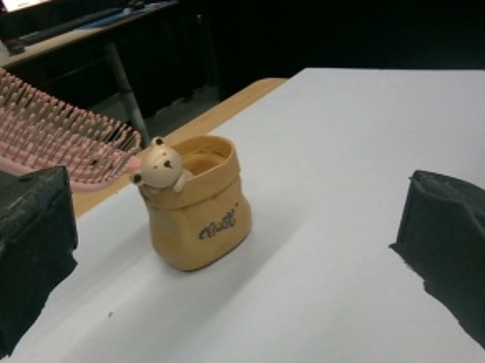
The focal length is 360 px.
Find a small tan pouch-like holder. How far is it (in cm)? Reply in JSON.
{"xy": [200, 217], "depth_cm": 25.5}
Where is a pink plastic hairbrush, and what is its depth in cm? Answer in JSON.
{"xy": [19, 135], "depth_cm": 18.6}
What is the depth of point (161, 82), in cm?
237.6
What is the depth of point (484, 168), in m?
0.30
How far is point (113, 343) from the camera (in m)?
0.24
